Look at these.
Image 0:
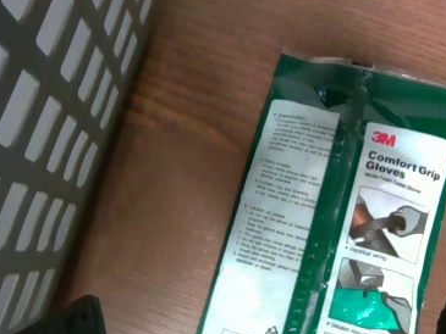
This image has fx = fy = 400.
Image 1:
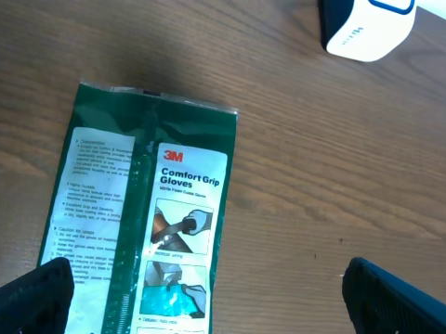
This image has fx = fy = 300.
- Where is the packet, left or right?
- left
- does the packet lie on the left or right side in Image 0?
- right
